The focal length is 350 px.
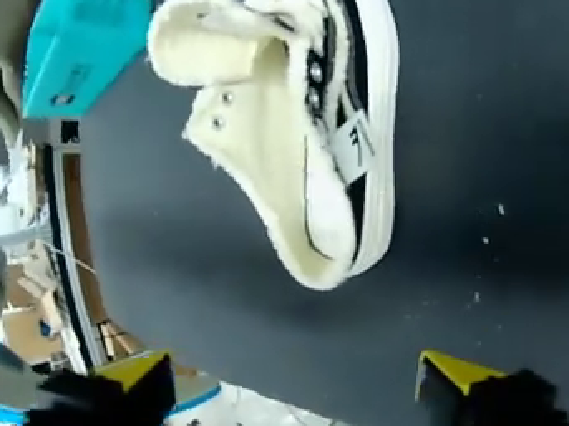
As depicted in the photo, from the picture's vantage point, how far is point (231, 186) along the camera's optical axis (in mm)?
353

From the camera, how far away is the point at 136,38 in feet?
1.398

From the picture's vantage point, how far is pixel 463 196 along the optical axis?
0.207 meters

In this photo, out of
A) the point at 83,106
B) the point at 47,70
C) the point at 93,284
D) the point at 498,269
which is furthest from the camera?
the point at 93,284

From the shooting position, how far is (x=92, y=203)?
67.0 centimetres

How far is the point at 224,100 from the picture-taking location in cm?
22.7

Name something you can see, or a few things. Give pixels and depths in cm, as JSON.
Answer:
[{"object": "shoe", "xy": [302, 106], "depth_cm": 16.0}, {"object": "teal shoebox", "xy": [90, 17], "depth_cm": 36.5}]

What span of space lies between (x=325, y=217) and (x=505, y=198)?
0.131 meters

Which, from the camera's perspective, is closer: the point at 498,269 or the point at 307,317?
the point at 498,269

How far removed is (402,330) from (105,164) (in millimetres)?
581

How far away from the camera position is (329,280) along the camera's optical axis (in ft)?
0.755

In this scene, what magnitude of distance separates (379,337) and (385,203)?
11.1 cm

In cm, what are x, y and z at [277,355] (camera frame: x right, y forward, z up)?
(-0.7, 34.1, -14.8)

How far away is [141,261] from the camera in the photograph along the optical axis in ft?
1.715

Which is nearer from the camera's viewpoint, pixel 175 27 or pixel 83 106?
pixel 175 27

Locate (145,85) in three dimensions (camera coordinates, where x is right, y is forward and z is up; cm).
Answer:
(-20.6, 46.1, 19.0)

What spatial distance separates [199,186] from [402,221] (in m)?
0.239

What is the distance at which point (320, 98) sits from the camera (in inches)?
7.15
